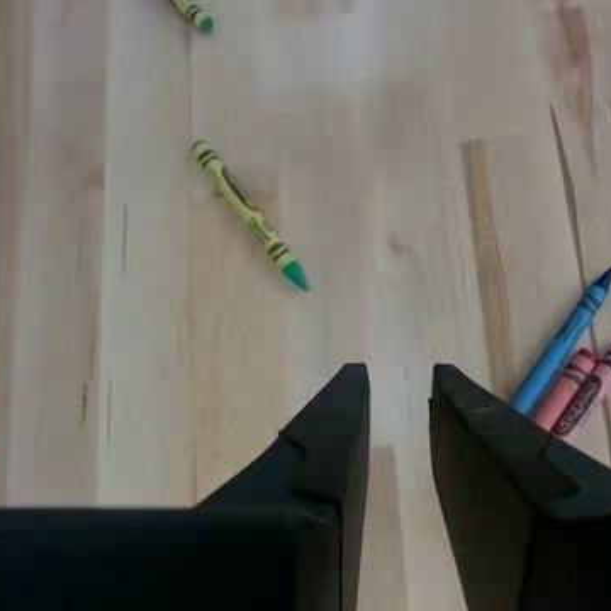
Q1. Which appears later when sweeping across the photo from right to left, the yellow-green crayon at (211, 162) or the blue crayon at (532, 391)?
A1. The yellow-green crayon

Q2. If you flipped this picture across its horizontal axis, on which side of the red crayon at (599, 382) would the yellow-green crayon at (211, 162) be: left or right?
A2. Left

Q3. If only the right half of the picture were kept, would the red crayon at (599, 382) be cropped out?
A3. No

